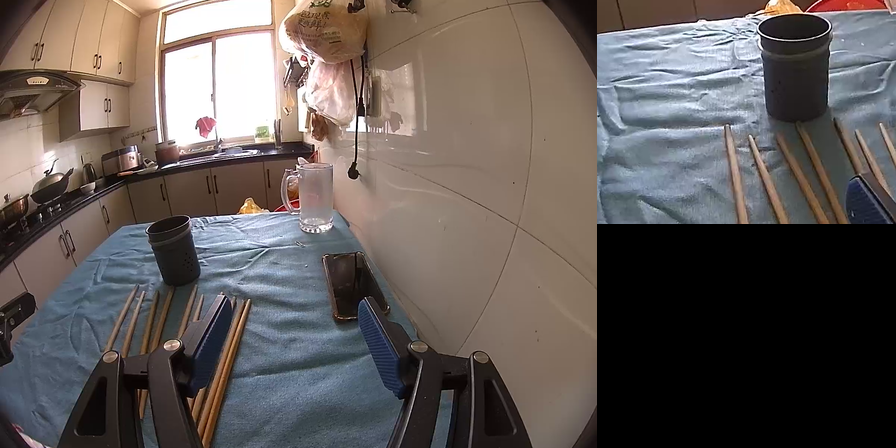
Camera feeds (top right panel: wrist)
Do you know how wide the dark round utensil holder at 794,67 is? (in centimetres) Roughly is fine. Probably around 7 centimetres.
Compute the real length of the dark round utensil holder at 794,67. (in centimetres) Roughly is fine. Roughly 13 centimetres at its longest.
